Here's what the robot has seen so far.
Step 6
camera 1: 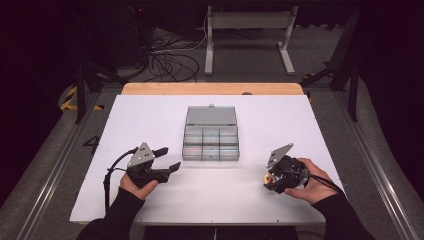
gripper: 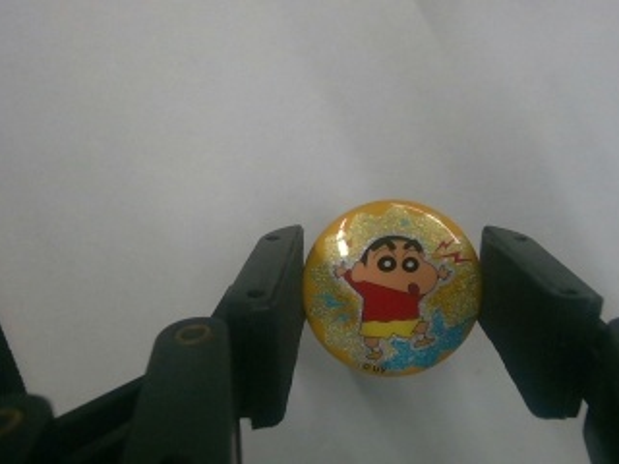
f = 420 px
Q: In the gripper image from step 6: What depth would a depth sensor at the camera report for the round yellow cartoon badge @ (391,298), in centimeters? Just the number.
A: 8.3
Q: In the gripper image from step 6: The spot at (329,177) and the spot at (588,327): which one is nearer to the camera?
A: spot at (588,327)
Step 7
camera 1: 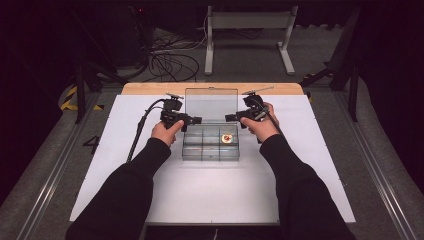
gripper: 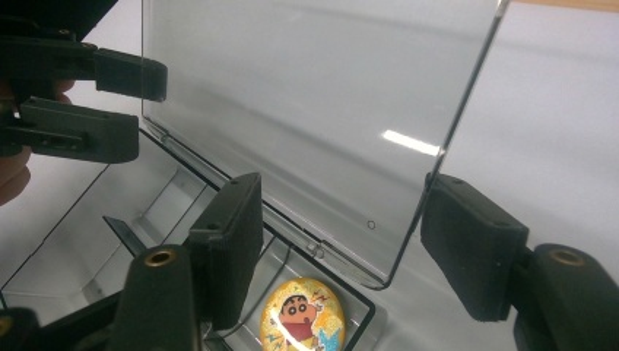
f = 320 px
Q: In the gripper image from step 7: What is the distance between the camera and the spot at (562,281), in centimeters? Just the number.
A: 5.6
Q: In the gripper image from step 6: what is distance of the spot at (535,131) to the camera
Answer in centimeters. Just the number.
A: 13.4
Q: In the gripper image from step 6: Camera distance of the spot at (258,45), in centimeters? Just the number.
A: 14.2
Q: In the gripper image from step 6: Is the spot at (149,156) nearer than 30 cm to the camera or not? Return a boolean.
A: True
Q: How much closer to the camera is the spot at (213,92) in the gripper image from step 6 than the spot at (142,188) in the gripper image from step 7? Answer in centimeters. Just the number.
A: 10.5
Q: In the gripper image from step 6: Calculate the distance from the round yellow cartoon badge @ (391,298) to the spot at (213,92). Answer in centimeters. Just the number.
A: 9.5
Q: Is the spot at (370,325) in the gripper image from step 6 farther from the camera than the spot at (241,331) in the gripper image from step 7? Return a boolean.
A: False
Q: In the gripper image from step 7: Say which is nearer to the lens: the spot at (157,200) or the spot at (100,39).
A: spot at (157,200)
